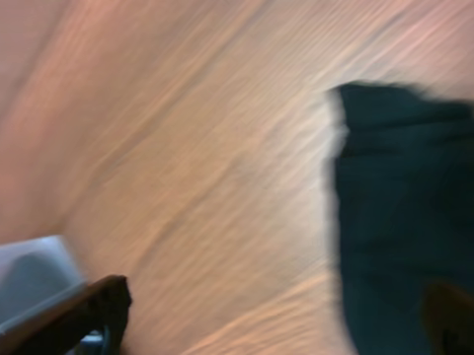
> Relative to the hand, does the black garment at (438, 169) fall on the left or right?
Looks like right.
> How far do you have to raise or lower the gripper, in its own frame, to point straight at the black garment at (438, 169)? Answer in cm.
Go 2.1 centimetres down.
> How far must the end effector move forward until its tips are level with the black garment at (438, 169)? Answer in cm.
That'd be 14.3 centimetres.
